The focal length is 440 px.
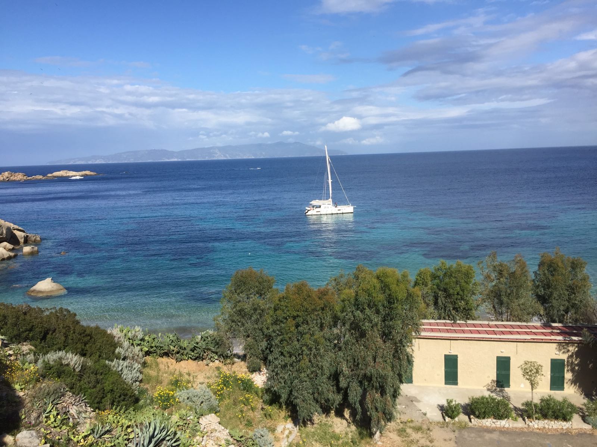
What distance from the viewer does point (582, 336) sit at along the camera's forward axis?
1864 cm

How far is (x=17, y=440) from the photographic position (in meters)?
11.4

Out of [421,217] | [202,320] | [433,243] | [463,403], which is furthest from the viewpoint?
[421,217]

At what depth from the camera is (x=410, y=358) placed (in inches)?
656

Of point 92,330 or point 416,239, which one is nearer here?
point 92,330

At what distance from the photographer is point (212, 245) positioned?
53.0 meters

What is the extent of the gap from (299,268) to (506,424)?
89.4 ft

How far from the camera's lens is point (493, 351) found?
19.0 m

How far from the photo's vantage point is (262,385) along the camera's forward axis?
1844cm

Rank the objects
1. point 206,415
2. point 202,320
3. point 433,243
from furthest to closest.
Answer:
point 433,243, point 202,320, point 206,415

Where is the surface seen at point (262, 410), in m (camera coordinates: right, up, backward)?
(-1.37, -7.20, -16.84)

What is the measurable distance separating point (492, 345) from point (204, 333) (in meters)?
13.1

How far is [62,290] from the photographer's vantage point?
37.6m

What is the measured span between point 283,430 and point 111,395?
617cm

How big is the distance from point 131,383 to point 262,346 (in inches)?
198

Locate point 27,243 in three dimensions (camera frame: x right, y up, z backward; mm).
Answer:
(-35217, -2597, -56938)

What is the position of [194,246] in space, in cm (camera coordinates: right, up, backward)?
(-1264, -274, -5306)

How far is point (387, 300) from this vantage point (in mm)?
15930

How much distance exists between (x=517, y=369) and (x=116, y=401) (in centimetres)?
1611

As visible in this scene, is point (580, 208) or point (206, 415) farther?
point (580, 208)

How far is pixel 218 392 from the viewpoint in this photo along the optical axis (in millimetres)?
17203

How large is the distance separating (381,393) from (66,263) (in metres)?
41.5

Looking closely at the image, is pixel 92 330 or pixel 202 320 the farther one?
pixel 202 320
